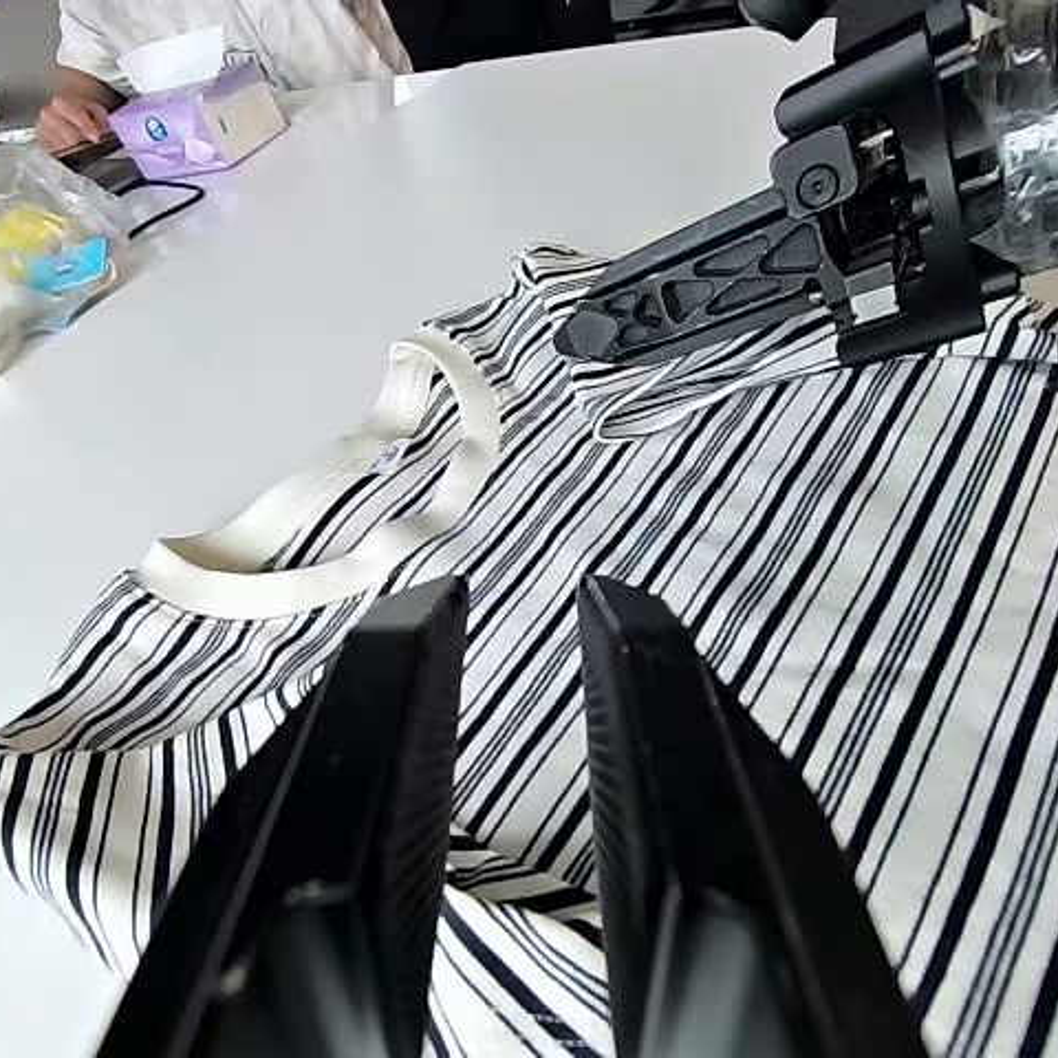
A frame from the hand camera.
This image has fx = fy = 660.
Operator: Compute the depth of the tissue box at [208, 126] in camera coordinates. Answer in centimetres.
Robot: The camera is 61.5 centimetres from the tissue box at [208, 126].
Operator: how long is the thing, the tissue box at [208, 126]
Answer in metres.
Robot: I'd guess 0.151 metres.
